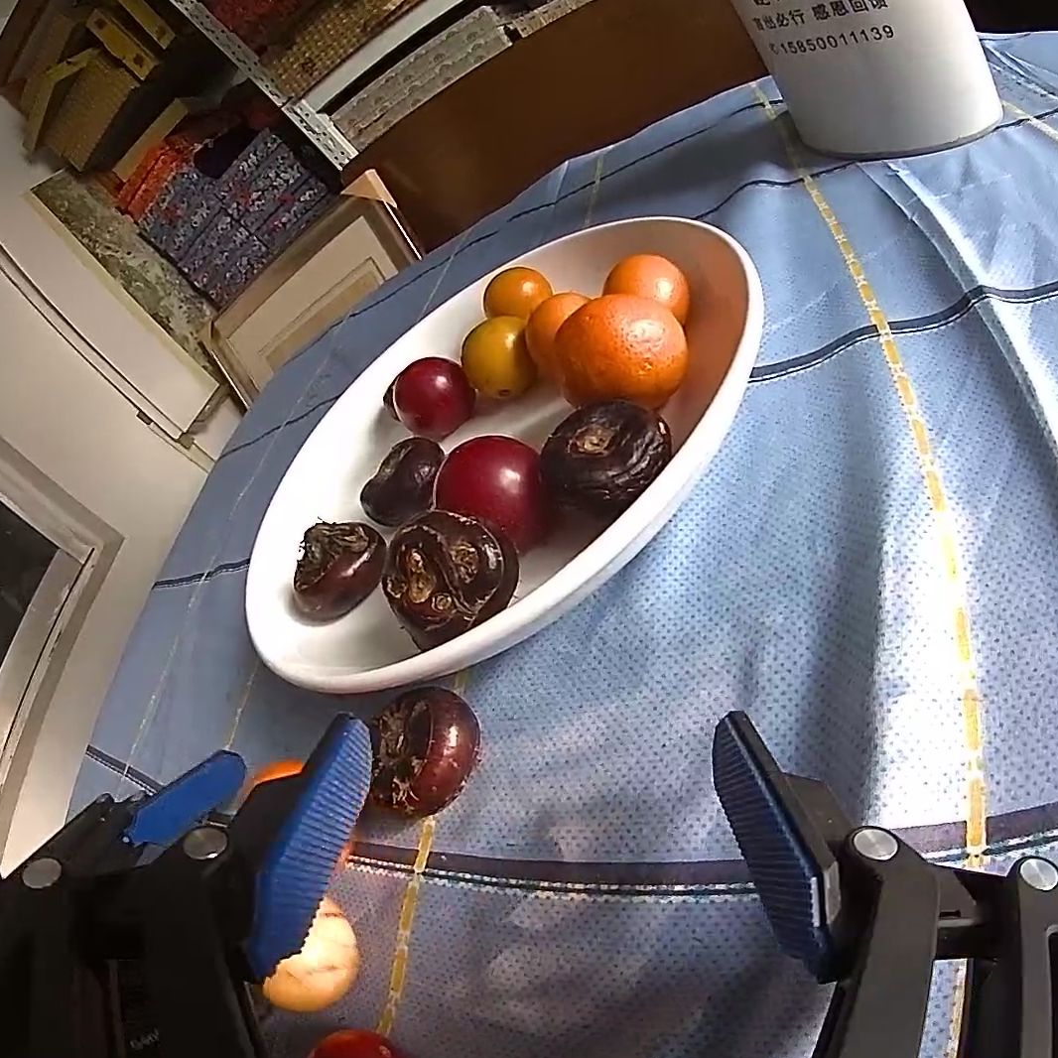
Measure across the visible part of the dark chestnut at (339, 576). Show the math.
Real size ~ 3.8 cm
Edge pixels: (339, 524), (339, 617)
Size in pixels = 617 - 524 = 93 px
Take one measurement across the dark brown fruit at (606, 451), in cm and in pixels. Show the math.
Real size ~ 3.9 cm
Edge pixels: (560, 505), (645, 409)
Size in pixels = sqrt((645 - 560)**2 + (505 - 409)**2) = 128 px
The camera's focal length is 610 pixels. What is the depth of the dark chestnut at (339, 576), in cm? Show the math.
Depth = focal length * real size / size in pixels = 610 * 3.8 / 93 = 24.9 cm
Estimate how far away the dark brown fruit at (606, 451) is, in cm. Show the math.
Depth = focal length * real size / size in pixels = 610 * 3.9 / 128 = 18.6 cm
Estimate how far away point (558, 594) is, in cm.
15.0
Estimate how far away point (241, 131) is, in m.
1.111
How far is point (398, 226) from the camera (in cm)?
105.5
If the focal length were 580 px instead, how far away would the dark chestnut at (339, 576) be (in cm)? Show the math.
Depth = focal length * real size / size in pixels = 580 * 3.8 / 93 = 23.7 cm
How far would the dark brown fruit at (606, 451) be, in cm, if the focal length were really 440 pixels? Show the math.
Depth = focal length * real size / size in pixels = 440 * 3.9 / 128 = 13.4 cm
